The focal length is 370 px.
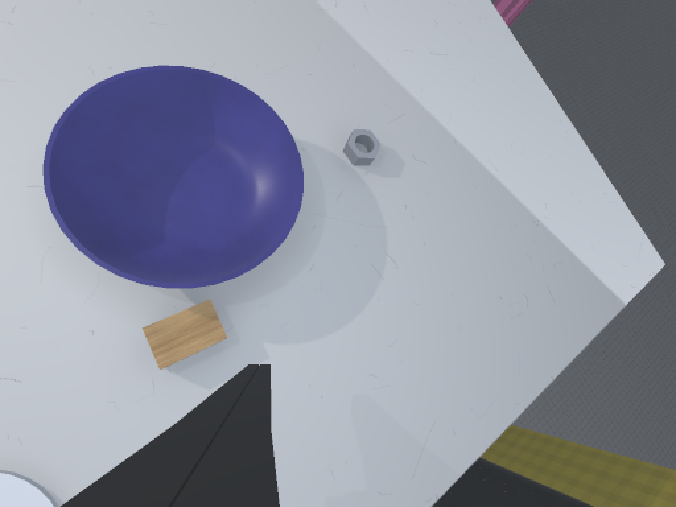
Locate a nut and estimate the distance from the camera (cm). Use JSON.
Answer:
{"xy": [366, 141], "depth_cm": 31.0}

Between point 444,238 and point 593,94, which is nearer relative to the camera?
point 444,238

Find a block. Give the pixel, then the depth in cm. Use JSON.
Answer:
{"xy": [184, 334], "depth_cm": 22.6}

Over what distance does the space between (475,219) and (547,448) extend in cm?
60.8

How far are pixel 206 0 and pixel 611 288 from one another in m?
0.455

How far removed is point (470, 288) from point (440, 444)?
0.125m

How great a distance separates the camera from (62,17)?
0.868 ft

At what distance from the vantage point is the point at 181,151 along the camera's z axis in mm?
263

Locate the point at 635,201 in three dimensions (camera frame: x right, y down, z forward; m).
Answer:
(1.417, -0.248, 1.745)

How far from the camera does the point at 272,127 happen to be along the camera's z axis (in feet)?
0.851

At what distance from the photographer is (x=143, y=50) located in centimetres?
27.7

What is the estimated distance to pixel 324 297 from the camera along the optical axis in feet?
0.898

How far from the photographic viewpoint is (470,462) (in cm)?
27.7

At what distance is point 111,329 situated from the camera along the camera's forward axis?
0.749 ft

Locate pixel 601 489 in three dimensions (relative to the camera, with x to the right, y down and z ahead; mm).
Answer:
(403, 361, 561)

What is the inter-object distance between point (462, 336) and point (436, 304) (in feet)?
0.111

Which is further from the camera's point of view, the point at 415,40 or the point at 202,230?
the point at 415,40

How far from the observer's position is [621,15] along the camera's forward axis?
208.3 centimetres

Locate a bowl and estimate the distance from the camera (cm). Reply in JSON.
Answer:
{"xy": [173, 177], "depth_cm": 25.7}
